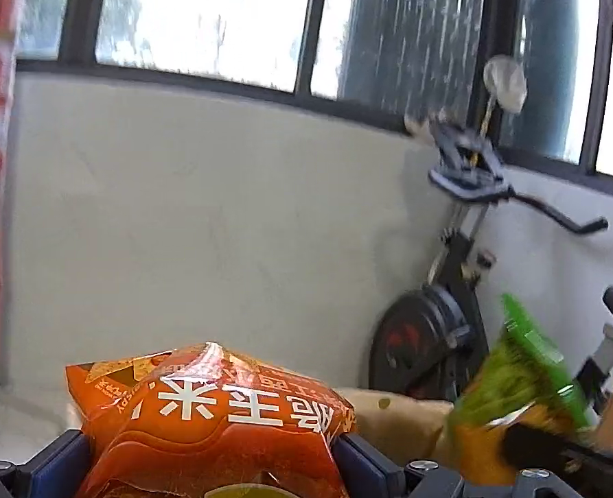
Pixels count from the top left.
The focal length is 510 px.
Estimate the distance from the camera to point [123, 67]. (in feet) Leave out the unit.
Answer: 4.8
Estimate the distance from the camera to point [329, 228]. (in feet) Leave out the unit.
Answer: 5.5
Estimate the distance from the camera to point [576, 27]. (in feet) Leave out the unit.
Answer: 5.0
Estimate the distance from the camera to point [528, 61]. (in feet) Leave out the unit.
Answer: 5.7
